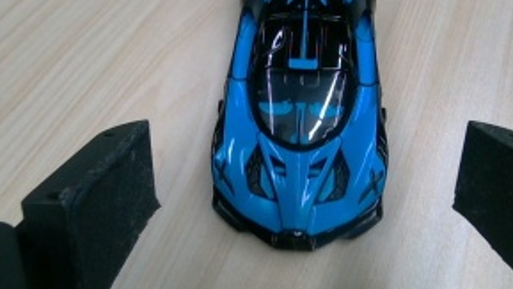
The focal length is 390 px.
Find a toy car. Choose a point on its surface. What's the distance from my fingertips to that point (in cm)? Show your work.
Where the fingertips would meet: pixel (304, 140), depth ≈ 11.4 cm
Toy car: pixel (299, 142), depth ≈ 14.6 cm
Forward = object depth - fingertip depth = 14.6 - 11.4 = 3.2 cm
Right of the fingertips ≈ 0.1 cm
Down from the fingertips ≈ 0.3 cm
Straight-line distance = sqrt(forward^2 + right^2 + down^2) = sqrt(3.2^2 + 0.1^2 + 0.3^2) = 3.2 cm
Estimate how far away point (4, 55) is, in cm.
20.7
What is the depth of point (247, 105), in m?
0.154
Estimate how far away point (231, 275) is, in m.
0.145
